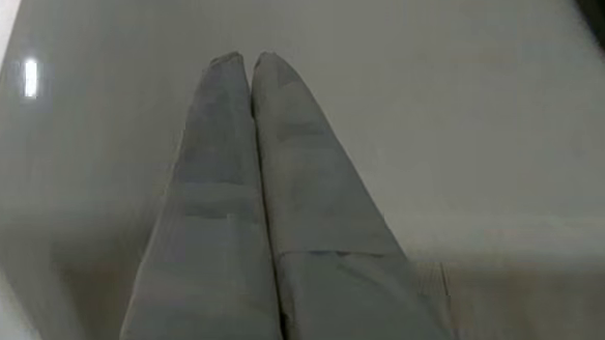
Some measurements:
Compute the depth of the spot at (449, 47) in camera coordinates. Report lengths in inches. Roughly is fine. It's roughly 18 in from the lens.
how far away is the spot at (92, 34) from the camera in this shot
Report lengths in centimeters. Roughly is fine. Around 43 cm.
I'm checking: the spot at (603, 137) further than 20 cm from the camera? yes
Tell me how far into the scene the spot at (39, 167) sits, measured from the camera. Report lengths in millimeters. It's 373 mm away.
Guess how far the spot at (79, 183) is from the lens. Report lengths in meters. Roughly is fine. About 0.37 m.
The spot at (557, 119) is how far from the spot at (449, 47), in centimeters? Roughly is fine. That's roughly 8 cm.
